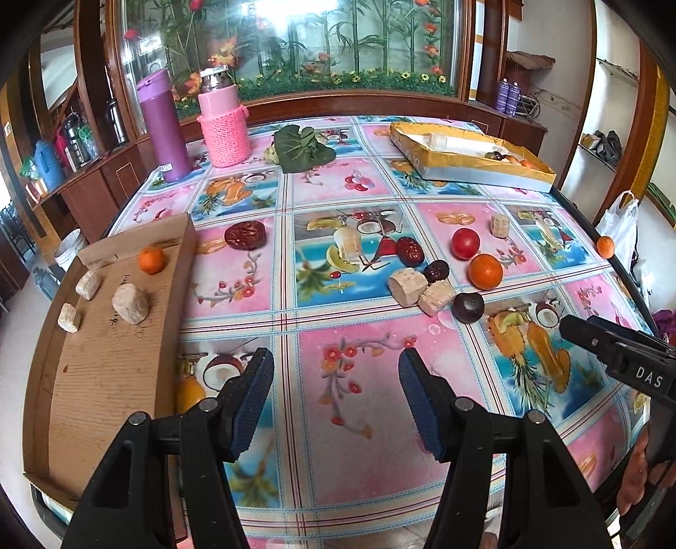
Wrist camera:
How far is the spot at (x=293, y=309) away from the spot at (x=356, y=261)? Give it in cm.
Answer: 7.6cm.
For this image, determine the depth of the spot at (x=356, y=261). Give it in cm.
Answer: 23.9cm.
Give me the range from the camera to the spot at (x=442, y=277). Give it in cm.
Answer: 21.2cm.
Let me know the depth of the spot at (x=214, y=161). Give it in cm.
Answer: 38.8cm.
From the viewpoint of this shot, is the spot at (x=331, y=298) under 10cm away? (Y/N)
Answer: N.
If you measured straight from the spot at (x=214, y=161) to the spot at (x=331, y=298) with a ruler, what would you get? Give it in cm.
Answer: 36.0cm.
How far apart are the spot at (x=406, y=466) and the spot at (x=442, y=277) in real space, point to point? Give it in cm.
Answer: 15.3cm.
